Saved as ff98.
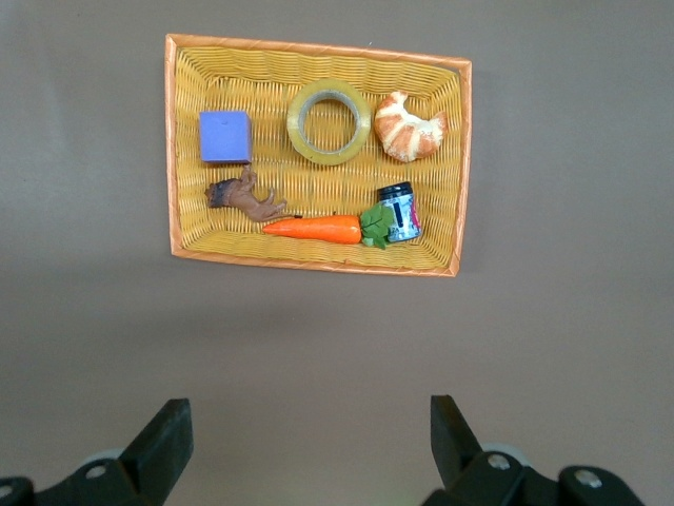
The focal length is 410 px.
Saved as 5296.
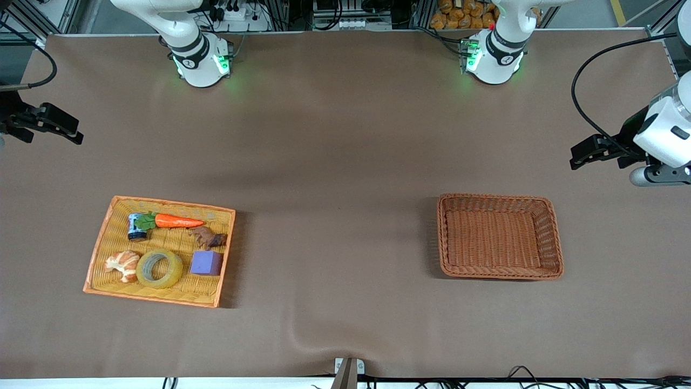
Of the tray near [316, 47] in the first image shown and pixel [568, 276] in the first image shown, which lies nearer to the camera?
the tray near [316, 47] in the first image shown
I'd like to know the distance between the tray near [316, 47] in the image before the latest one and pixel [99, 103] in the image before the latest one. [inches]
12.7 in
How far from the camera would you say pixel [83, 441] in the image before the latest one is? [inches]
25.2 in
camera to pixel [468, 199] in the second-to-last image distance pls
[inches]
24.0 in
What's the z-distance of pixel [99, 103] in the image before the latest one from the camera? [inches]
22.7 in
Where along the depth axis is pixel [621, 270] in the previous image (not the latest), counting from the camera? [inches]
24.8 in
